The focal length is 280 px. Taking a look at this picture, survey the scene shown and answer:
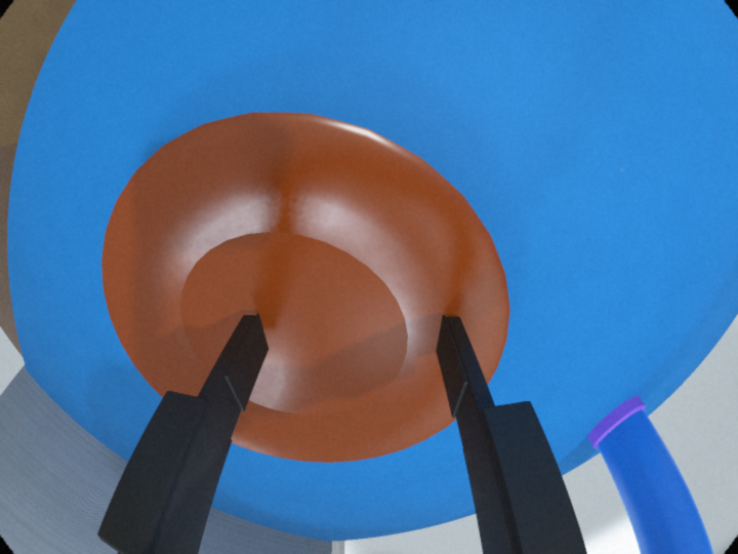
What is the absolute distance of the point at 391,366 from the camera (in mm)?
148

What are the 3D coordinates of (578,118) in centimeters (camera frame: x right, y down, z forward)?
(9.6, -7.3, 8.9)

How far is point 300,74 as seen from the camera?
0.274ft

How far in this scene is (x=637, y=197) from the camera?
0.105 meters

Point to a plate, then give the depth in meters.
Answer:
(315, 276), 0.120 meters

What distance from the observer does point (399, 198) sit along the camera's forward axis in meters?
0.094

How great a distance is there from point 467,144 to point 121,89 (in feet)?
0.536

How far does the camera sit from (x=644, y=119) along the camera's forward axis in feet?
0.270

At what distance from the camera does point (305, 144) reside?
82 mm

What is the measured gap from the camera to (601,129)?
9.0 centimetres

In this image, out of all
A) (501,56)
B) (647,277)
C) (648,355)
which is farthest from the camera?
(648,355)

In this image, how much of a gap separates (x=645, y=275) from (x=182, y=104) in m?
0.288

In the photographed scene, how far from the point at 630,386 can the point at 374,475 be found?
0.303m

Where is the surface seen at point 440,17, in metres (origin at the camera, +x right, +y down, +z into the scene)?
(0.027, -0.099, 0.072)

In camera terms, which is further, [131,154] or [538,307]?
[538,307]

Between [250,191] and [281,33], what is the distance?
0.065m

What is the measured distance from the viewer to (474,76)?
3.31 inches

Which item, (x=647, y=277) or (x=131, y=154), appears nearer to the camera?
(x=131, y=154)
